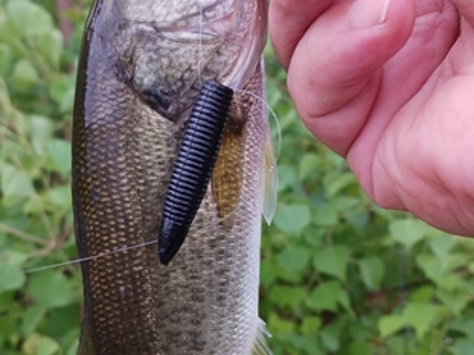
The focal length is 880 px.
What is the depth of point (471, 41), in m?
0.28
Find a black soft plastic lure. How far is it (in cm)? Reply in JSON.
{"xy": [194, 166], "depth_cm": 25.5}
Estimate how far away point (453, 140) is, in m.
0.26
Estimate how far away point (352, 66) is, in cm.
26.3
